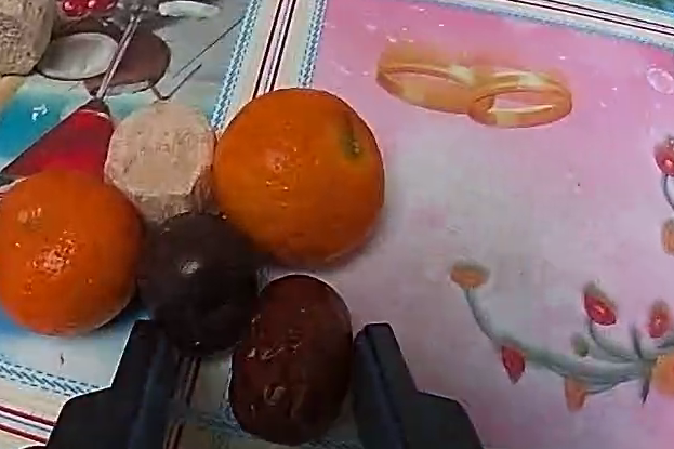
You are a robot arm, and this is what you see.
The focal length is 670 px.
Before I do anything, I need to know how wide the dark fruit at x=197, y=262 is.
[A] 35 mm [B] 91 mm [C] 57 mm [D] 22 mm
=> [D] 22 mm
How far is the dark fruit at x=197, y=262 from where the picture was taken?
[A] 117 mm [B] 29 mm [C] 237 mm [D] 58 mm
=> [A] 117 mm
